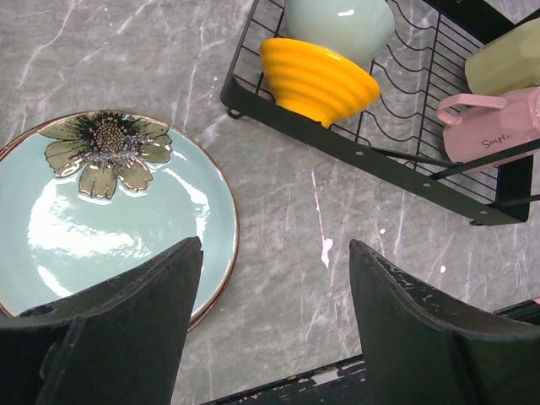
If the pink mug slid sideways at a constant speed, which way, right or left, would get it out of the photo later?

left

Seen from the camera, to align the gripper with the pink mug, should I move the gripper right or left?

right

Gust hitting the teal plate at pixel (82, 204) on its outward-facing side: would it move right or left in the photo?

right

